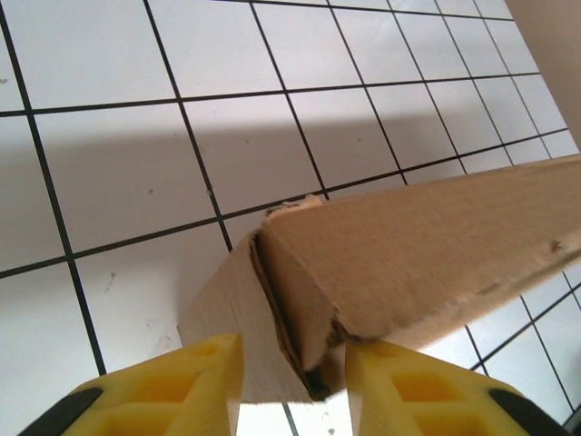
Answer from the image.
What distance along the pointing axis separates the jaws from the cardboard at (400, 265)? 17 mm
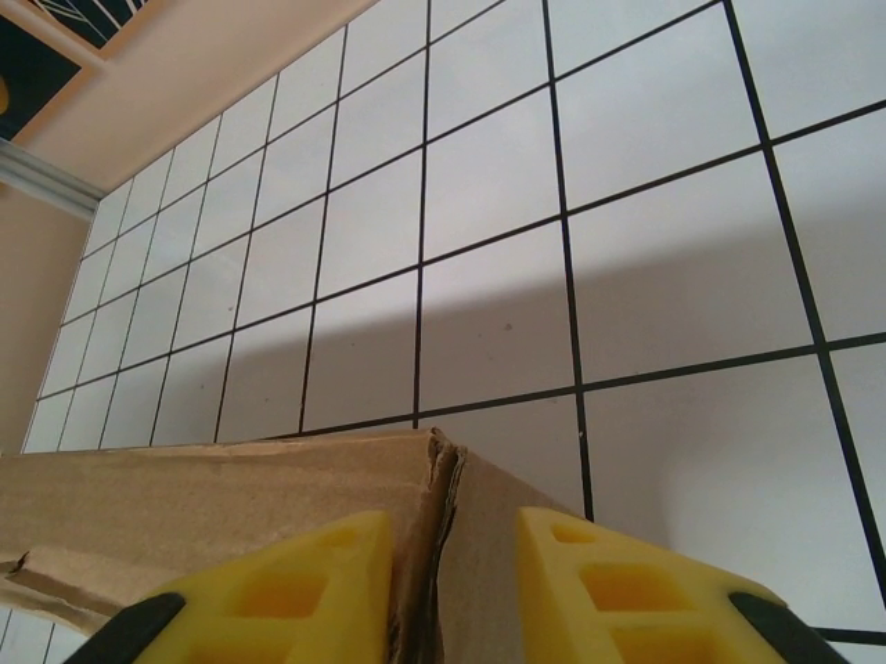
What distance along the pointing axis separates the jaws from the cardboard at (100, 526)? 72 mm
